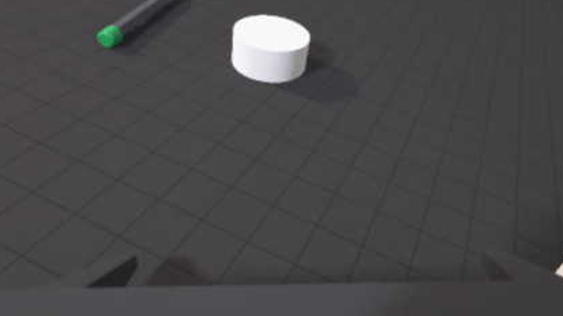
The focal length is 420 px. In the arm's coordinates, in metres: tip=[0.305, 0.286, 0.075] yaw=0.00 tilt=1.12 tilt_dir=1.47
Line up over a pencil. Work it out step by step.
Pencil: pixel (138, 17)
Going straight down, the gripper lands at: (299, 298)
Error right in the image ~ -0.114 m
Error up in the image ~ 0.169 m
Image right, in the arm's axes = (cos(yaw), sin(yaw)) = (cos(0.00), sin(0.00)) = (1.000, 0.000)
Image up, in the arm's axes = (-sin(yaw), cos(yaw)) = (0.000, 1.000)
Move = error right * image right + error up * image up = -0.114 * (1.000, 0.000) + 0.169 * (0.000, 1.000) = (-0.114, 0.169) m
Goal = tip + move = (0.305, 0.286) + (-0.114, 0.169) = (0.191, 0.455) m
Length of the move = sqrt((-0.114)**2 + 0.169**2) = 0.204 m
Lined up already (within 0.02 m)? 0.204 >= 0.02, so no
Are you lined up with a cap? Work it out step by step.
Cap: pixel (270, 48)
Going straight down, the gripper lands at: (299, 298)
Error right in the image ~ -0.028 m
Error up in the image ~ 0.133 m
Image right, in the arm's axes = (cos(yaw), sin(yaw)) = (cos(0.00), sin(0.00)) = (1.000, 0.000)
Image up, in the arm's axes = (-sin(yaw), cos(yaw)) = (0.000, 1.000)
Move = error right * image right + error up * image up = -0.028 * (1.000, 0.000) + 0.133 * (0.000, 1.000) = (-0.028, 0.133) m
Goal = tip + move = (0.305, 0.286) + (-0.028, 0.133) = (0.277, 0.419) m
Length of the move = sqrt((-0.028)**2 + 0.133**2) = 0.136 m
Lined up (within 0.02 m)? 0.136 >= 0.02, so no
